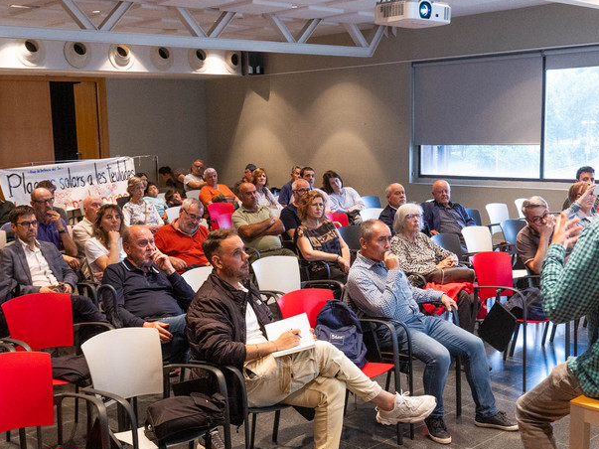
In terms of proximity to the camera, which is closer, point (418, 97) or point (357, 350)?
point (357, 350)

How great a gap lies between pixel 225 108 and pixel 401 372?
400 inches

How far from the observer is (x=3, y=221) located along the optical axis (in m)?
7.91

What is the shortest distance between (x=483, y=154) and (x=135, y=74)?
5713 millimetres

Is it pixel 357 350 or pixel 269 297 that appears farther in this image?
pixel 269 297

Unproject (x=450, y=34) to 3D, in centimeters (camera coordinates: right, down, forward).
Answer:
(214, -270, 1044)

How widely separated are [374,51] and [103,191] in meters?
4.76

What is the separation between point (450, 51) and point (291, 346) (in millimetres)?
8030

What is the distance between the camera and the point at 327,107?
40.1 feet

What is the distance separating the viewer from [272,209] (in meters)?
7.49

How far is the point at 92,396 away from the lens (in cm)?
291

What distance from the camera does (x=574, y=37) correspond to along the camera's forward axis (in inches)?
361

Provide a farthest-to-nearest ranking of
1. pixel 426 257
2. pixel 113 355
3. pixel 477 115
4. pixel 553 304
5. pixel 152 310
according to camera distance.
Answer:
pixel 477 115 > pixel 426 257 > pixel 152 310 > pixel 113 355 > pixel 553 304

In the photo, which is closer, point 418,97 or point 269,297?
point 269,297

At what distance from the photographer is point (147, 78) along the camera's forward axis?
13.5 metres

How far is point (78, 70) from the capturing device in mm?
10883

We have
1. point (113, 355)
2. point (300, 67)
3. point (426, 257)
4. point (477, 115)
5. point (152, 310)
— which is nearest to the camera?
point (113, 355)

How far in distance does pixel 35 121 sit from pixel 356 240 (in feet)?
25.1

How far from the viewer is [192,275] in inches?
190

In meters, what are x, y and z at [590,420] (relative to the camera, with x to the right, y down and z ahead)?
(0.93, 0.63, 2.34)

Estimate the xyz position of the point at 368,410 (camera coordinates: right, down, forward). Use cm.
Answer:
(42, 114, 441)

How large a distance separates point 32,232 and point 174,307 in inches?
51.3

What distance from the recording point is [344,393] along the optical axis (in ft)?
11.4
